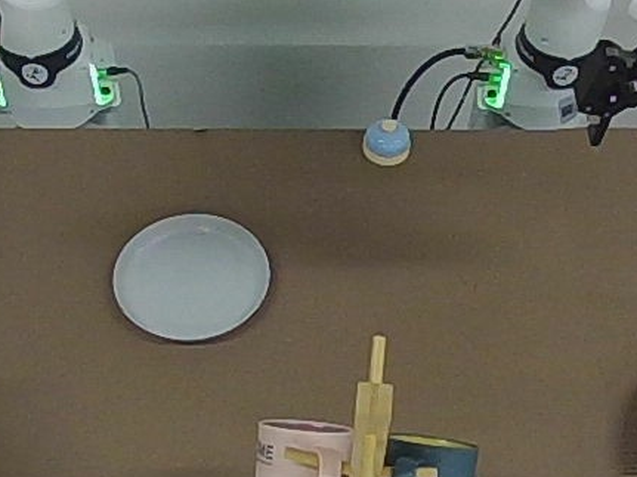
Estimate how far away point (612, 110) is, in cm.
77.2
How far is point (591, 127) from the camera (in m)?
0.799
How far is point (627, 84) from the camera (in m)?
0.770
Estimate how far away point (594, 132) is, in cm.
80.4
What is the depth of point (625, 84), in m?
0.766
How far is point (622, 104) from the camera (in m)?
0.762
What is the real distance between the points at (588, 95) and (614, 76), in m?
0.027
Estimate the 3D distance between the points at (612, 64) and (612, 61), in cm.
0.2
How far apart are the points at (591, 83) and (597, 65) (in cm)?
1.5
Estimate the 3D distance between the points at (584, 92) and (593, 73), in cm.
2.4
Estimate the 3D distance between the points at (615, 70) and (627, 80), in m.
0.045
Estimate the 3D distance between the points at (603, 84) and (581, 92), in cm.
3.3
